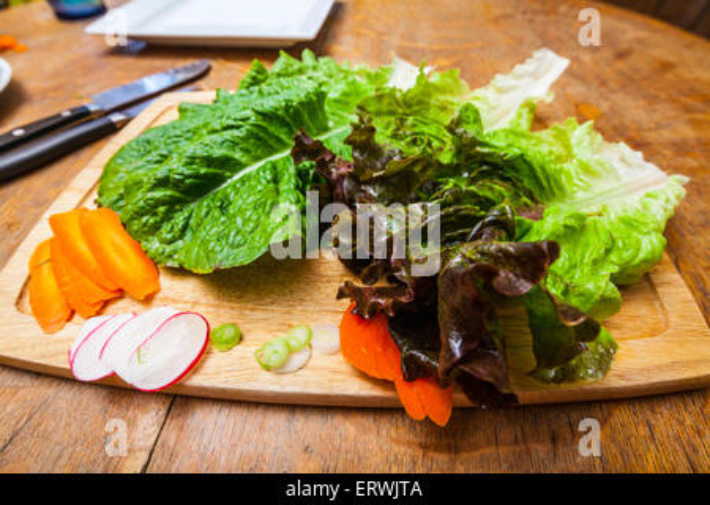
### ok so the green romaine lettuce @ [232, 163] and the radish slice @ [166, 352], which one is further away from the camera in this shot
green romaine lettuce

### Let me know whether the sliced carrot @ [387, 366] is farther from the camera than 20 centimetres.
Yes

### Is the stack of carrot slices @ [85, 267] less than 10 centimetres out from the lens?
No

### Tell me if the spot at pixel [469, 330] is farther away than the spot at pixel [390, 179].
No

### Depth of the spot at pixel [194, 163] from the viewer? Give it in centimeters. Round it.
30

